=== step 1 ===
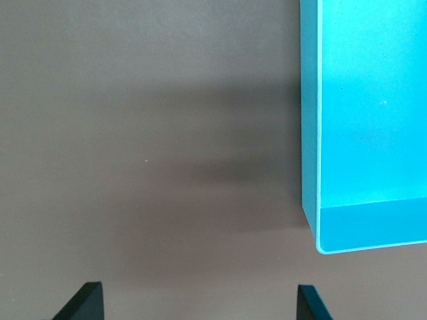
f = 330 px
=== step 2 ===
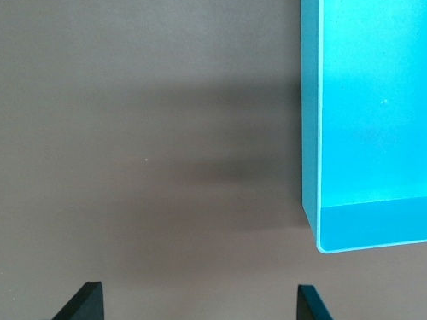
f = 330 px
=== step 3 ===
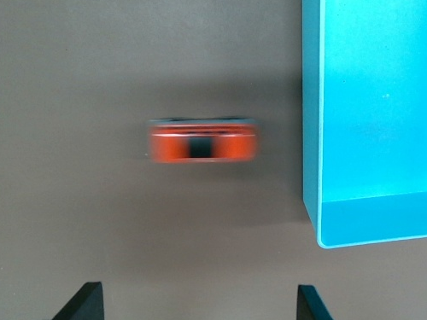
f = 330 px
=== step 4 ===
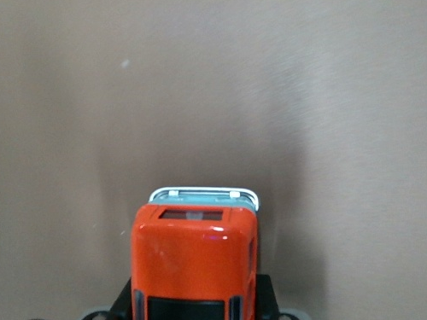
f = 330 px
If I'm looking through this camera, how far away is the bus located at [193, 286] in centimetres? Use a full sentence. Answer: Measured from the camera, the bus located at [193, 286] is 11.4 centimeters away.
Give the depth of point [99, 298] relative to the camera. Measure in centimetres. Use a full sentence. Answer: The estimated depth of point [99, 298] from the camera is 17.7 centimeters.
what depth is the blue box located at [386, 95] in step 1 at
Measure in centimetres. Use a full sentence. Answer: Measured from the camera, the blue box located at [386, 95] in step 1 is 44.2 centimeters away.
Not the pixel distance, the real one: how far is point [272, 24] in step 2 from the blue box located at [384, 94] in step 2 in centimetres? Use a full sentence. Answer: Going straight from point [272, 24] in step 2 to the blue box located at [384, 94] in step 2 covers 17.9 centimeters.
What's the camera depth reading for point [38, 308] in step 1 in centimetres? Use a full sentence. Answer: In camera coordinates, point [38, 308] in step 1 has a depth of 53.9 centimeters.
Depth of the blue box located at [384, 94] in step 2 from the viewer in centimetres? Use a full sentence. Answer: Seen from the camera, the blue box located at [384, 94] in step 2 lies at a depth of 44.0 centimeters.
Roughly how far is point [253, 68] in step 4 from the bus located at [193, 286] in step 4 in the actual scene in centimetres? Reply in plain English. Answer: Straight-line distance, point [253, 68] in step 4 to the bus located at [193, 286] in step 4: 10.3 centimeters.
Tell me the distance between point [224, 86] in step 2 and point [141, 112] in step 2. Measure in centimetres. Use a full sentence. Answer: The actual distance between point [224, 86] in step 2 and point [141, 112] in step 2 is close to 11.3 centimeters.
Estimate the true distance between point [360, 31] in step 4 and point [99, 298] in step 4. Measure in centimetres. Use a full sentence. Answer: distance from point [360, 31] in step 4 to point [99, 298] in step 4 is roughly 18.9 centimeters
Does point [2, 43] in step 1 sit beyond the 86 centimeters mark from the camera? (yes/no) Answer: no
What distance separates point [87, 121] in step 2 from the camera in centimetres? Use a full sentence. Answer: The distance between the camera and point [87, 121] in step 2 comes out to 44.6 centimeters.
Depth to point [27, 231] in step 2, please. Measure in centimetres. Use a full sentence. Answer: Relative to the camera, point [27, 231] in step 2 sits at a depth of 49.5 centimeters.
